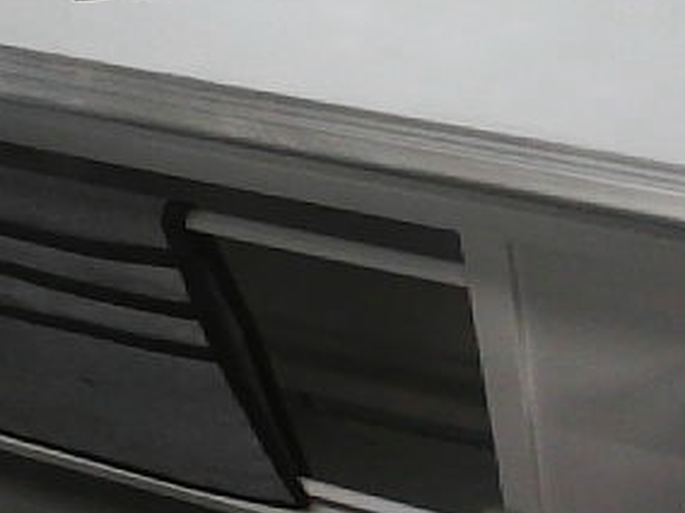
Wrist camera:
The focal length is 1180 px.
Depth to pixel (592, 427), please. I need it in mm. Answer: 552
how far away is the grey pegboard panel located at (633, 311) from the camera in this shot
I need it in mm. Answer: 467
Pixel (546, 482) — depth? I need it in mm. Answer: 615
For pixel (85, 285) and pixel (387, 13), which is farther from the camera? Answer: pixel (85, 285)
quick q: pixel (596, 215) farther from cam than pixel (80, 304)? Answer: nope
